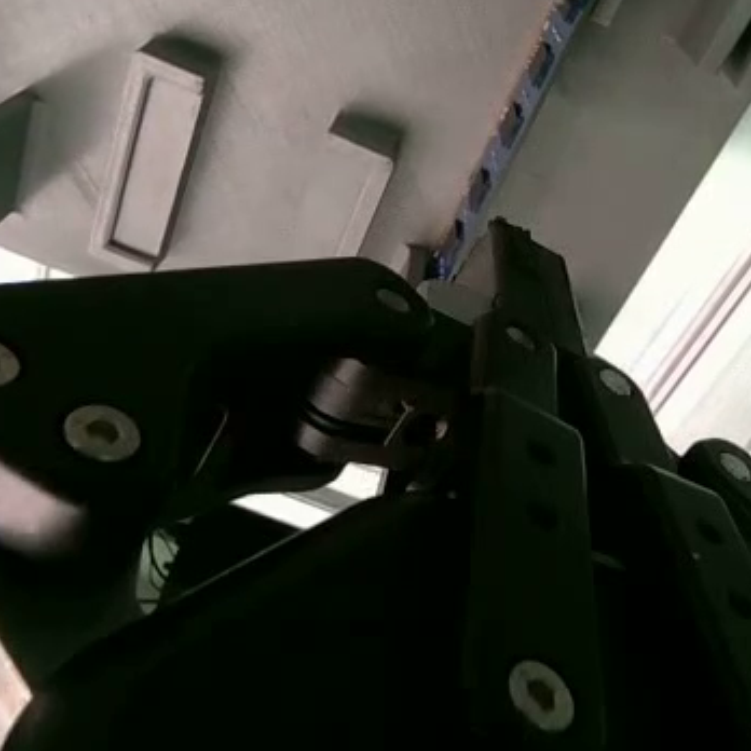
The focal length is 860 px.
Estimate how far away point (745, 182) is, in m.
0.220
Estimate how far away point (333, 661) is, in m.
0.068
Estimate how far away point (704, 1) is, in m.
0.188
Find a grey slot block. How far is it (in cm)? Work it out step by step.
Location: (173, 74)
Edge pixels: (115, 143), (190, 164)
Span in the image = sqrt((190 - 115)^2 + (164 - 143)^2) = 78 px
Real span: about 1.8 cm
Depth = focal length * real span / span in the image = 860 * 1.8 / 78 = 19.8 cm
